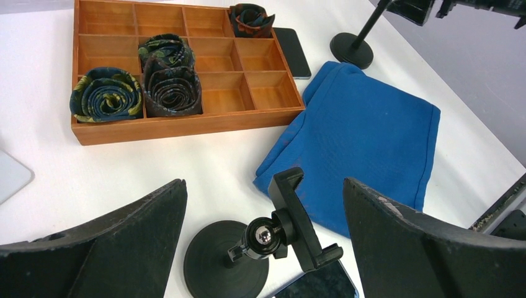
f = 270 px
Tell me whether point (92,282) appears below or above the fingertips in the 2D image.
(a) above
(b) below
b
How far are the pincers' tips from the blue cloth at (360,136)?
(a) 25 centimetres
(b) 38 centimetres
b
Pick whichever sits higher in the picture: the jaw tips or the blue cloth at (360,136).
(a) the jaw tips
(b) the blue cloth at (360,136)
b
